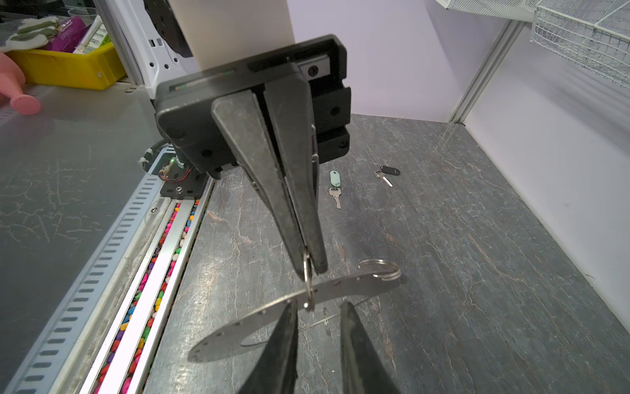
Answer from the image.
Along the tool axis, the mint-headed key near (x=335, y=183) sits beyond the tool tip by 37.1 centimeters.
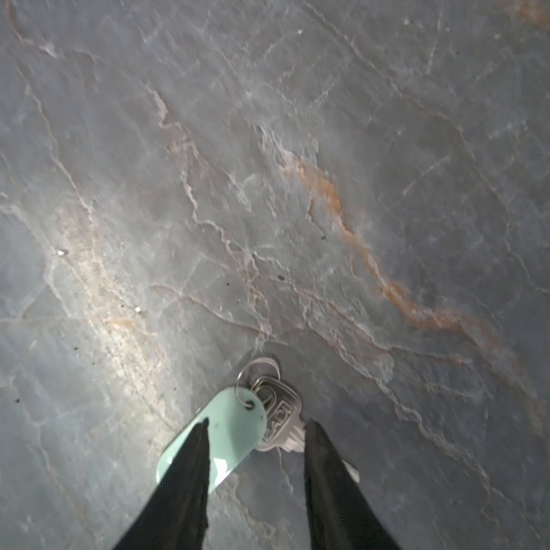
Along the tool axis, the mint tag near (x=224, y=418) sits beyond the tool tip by 1.5 centimeters.
